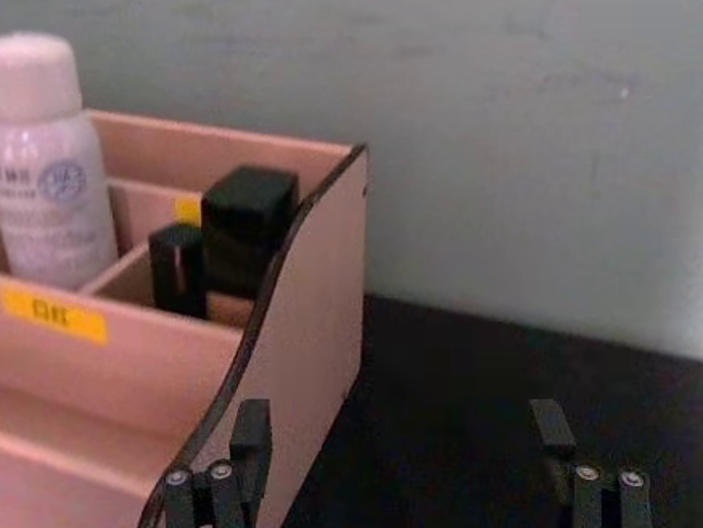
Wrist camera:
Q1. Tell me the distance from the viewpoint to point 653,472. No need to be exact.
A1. Around 0.31 m.

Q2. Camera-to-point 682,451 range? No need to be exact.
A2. Around 0.32 m.

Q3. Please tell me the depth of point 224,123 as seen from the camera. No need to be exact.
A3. Around 0.43 m.

